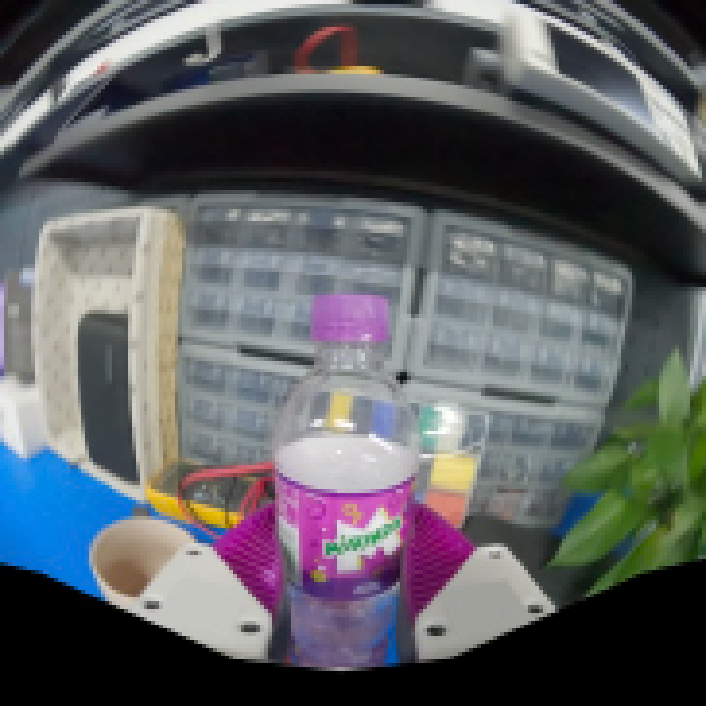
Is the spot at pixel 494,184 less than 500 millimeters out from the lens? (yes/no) yes
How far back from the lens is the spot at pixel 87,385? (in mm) 320
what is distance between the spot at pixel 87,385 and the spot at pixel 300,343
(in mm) 278
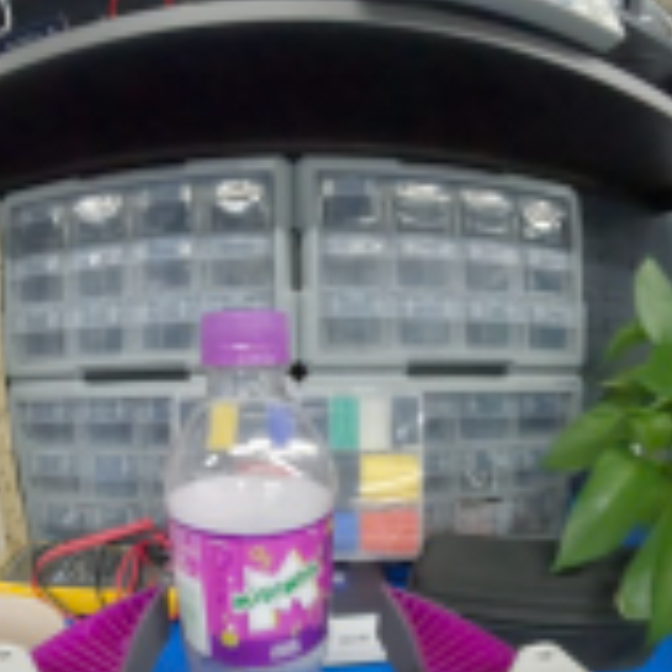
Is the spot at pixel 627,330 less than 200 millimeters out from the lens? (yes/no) no
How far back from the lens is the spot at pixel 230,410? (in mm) 138
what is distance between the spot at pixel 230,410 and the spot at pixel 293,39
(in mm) 264
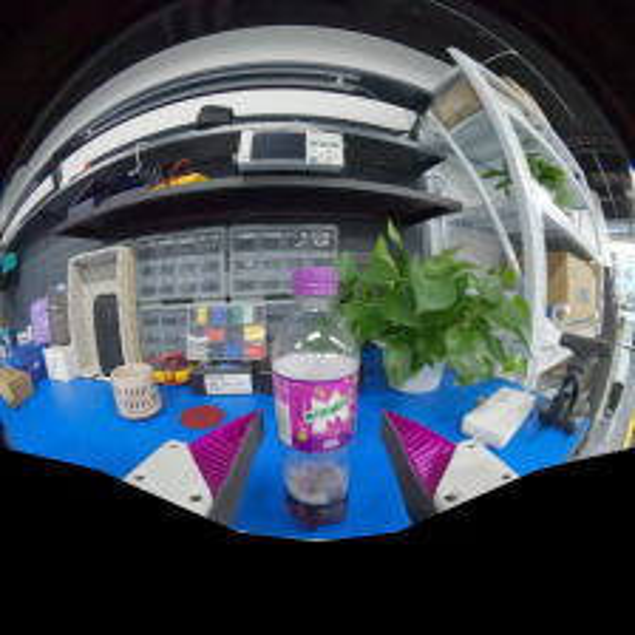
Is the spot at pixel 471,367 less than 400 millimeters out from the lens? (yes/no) yes
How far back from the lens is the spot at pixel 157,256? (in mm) 540
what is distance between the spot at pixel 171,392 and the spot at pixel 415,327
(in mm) 521
